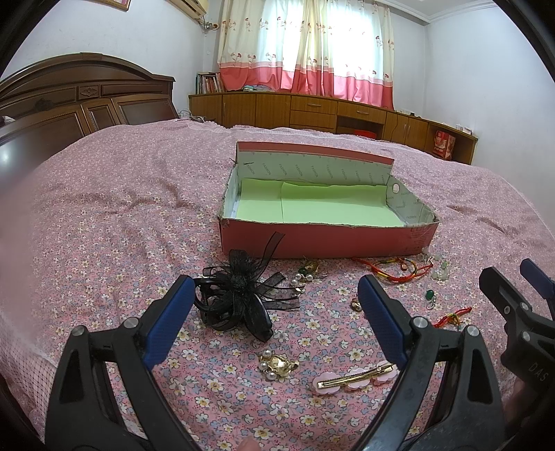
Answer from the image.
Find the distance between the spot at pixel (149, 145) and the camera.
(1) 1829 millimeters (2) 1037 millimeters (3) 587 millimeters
3
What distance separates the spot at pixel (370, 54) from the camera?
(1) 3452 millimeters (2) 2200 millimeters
2
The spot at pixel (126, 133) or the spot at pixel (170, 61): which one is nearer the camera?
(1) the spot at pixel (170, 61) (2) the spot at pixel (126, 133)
2
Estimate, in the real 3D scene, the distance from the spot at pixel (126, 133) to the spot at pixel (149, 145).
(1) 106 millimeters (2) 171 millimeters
2
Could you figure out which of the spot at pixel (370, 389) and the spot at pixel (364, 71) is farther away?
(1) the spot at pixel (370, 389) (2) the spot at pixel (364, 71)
2
